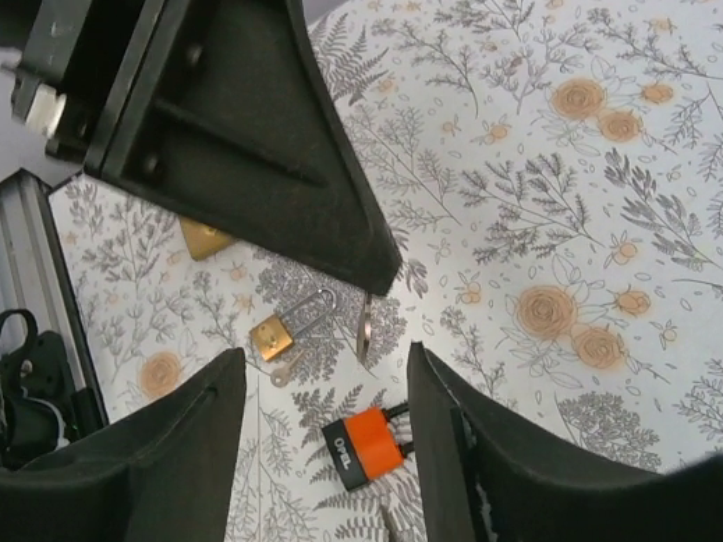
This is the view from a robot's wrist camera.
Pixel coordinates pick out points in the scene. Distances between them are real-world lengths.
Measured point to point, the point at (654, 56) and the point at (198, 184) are 43.0 centimeters apart.
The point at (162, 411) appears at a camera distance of 9.6 centimeters.
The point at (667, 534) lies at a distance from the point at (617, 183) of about 41.1 centimeters.
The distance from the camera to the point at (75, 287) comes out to 50.0 centimeters.
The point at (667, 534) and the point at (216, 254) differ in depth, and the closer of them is the point at (667, 534).
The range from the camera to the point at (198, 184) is 14.6 centimeters.
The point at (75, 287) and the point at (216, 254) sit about 14.8 centimeters from each other.
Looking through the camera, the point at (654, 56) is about 44.4 centimeters away.
